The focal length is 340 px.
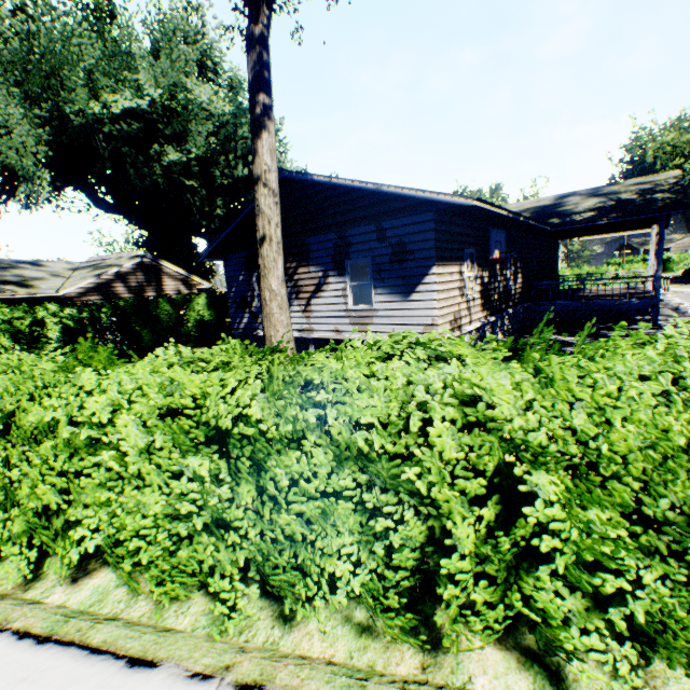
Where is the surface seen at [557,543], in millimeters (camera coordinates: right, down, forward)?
(1298, 1213, 2104)

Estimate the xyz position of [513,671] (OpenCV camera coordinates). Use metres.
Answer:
(1.21, 2.34, 2.48)

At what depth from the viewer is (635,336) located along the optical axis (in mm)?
3008

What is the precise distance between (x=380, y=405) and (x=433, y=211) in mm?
8092

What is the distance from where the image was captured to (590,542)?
209cm

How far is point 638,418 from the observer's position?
6.59ft

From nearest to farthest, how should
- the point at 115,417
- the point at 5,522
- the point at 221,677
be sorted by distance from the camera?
the point at 221,677 → the point at 115,417 → the point at 5,522

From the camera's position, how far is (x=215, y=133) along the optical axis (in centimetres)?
2667

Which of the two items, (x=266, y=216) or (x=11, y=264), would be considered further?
(x=11, y=264)

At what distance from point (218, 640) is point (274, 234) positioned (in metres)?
7.53

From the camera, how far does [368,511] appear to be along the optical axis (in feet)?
8.37

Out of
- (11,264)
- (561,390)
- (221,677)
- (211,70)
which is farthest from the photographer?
(211,70)

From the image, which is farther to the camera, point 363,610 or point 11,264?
point 11,264

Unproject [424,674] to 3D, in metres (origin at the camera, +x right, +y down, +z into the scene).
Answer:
(0.58, 2.39, 2.51)

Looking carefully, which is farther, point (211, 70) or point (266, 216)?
point (211, 70)

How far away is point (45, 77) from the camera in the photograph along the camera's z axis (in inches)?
650

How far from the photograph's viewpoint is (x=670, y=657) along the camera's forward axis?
2125 mm

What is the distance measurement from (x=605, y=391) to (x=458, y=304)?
9.03 metres

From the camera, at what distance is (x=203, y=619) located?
10.1 ft

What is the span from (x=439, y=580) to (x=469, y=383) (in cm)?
144

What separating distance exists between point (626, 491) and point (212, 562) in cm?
307

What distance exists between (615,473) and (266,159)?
28.2 feet

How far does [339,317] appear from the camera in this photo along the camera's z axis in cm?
1186
